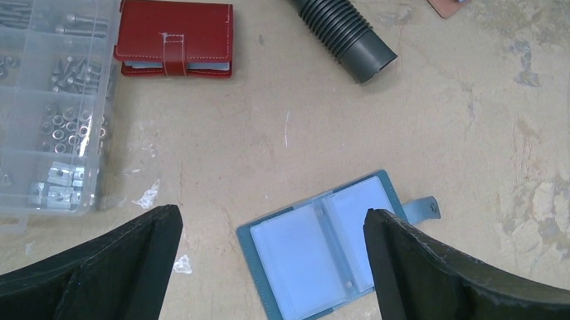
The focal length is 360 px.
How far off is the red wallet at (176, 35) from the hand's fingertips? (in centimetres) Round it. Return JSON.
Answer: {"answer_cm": 24}
